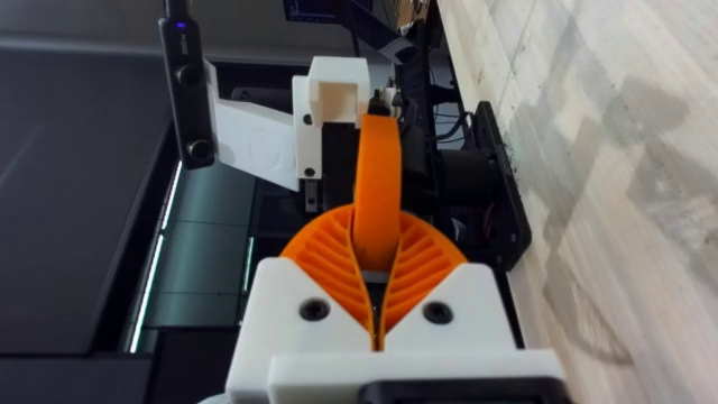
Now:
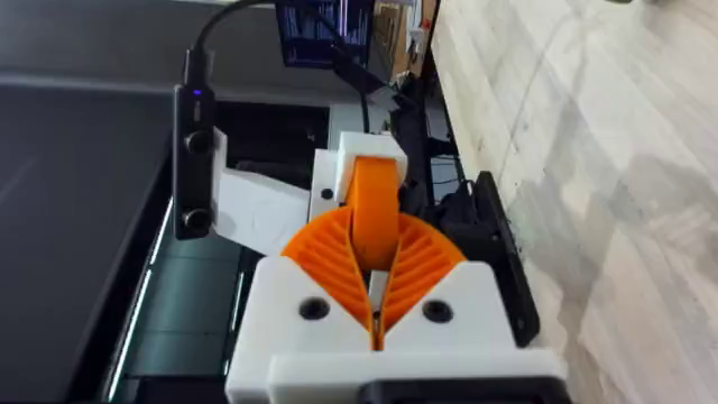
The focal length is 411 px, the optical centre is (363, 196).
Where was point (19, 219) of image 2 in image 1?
[31, 185]
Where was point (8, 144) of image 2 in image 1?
[14, 111]
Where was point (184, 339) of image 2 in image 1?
[198, 298]
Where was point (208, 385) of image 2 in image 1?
[224, 336]
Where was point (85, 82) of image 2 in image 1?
[85, 47]
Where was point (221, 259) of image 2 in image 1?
[230, 223]
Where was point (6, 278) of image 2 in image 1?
[24, 242]
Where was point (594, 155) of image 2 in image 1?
[586, 62]
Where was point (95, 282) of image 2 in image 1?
[110, 244]
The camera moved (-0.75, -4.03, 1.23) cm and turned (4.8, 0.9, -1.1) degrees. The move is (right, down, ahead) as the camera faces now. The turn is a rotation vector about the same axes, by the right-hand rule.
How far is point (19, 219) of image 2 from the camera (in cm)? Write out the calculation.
Same point in image 1: (31, 185)
Lens distortion: small
With the camera's turn undone = (31, 185) rotated by (-4.8, -0.9, 1.1) degrees = (20, 213)
Shift in y = 213 - 219 = -6 px, too small to triangulate
Depth by eye ≈ 265.2 cm
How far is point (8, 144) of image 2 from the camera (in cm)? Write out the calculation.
Same point in image 1: (14, 111)
Lens distortion: small
With the camera's turn undone = (14, 111) rotated by (-4.8, -0.9, 1.1) degrees = (9, 139)
Shift in y = 139 - 144 = -5 px, too small to triangulate
Depth by eye ≈ 304.1 cm
